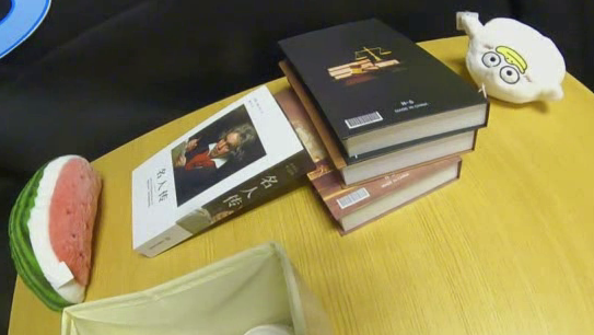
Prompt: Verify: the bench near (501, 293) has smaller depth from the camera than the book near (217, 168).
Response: Yes

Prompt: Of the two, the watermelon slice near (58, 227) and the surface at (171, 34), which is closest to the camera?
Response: The watermelon slice near (58, 227)

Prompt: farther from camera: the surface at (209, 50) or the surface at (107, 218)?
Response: The surface at (209, 50)

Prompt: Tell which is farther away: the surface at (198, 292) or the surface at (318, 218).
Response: The surface at (318, 218)

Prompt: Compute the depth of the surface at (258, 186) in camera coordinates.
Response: 409mm

